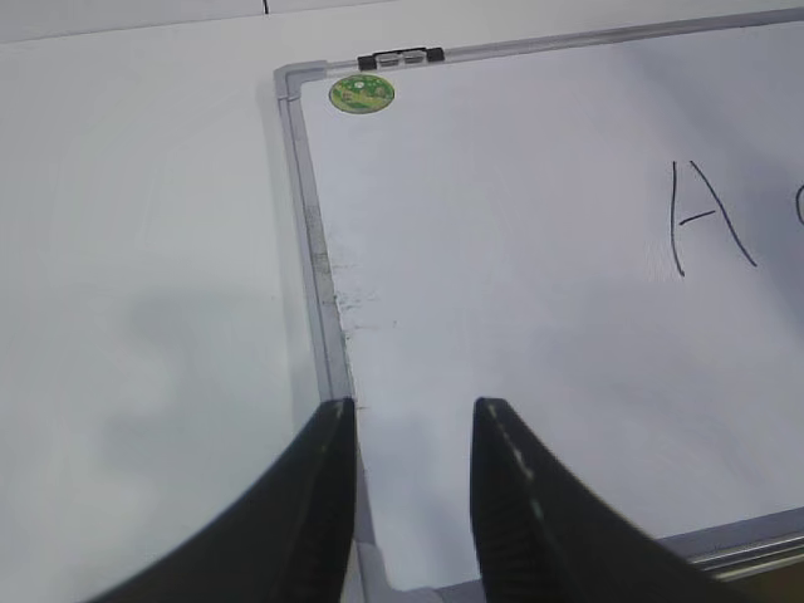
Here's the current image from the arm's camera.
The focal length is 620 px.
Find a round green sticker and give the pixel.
(361,92)
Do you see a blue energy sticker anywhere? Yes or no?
No.
